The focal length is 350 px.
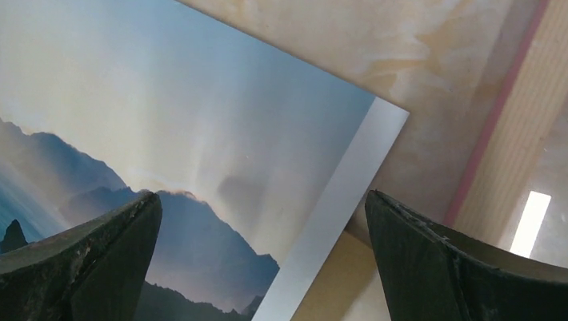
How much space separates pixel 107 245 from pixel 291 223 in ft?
0.287

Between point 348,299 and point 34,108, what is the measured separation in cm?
22.5

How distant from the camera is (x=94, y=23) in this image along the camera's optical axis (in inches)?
7.81

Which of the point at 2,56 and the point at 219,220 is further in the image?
the point at 2,56

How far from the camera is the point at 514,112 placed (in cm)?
13.4

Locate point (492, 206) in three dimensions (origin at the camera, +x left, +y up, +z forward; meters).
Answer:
(-0.082, -0.018, 0.138)

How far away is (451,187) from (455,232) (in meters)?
0.047

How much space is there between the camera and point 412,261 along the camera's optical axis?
105 mm

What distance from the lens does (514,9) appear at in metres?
0.131

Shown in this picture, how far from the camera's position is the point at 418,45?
0.143m

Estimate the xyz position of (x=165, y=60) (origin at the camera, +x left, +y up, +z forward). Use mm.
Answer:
(65, 54, 184)

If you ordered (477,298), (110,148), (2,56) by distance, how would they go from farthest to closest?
(2,56) > (110,148) > (477,298)

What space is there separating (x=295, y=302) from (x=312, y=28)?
0.130m

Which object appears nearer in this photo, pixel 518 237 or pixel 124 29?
pixel 518 237

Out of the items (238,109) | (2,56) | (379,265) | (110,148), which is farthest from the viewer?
(2,56)

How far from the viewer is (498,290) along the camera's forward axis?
0.066m

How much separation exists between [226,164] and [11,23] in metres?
0.187

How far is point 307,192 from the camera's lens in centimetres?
16.3

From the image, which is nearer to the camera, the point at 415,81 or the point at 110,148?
the point at 415,81

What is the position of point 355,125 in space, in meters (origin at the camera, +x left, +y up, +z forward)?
(-0.031, 0.015, 0.154)

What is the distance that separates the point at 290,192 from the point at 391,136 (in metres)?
0.052

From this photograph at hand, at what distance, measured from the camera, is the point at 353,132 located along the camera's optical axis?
154 millimetres

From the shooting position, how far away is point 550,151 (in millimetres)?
131
